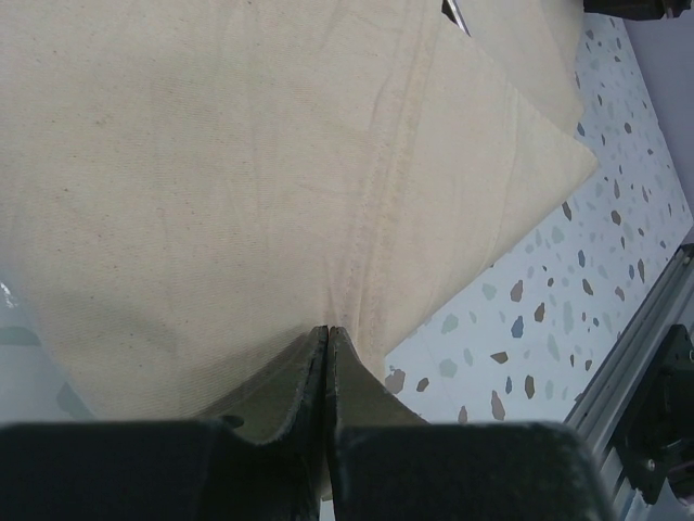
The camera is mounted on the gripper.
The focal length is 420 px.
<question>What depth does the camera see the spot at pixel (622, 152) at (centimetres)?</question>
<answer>roughly 46.8 cm</answer>
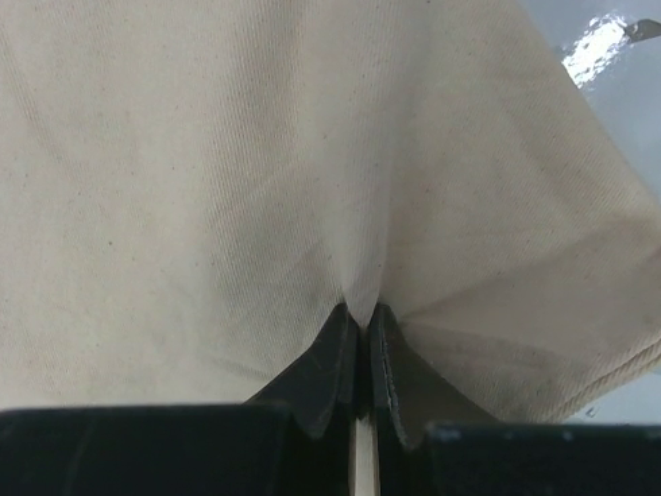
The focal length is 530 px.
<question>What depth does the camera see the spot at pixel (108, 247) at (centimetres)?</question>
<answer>roughly 14.9 cm</answer>
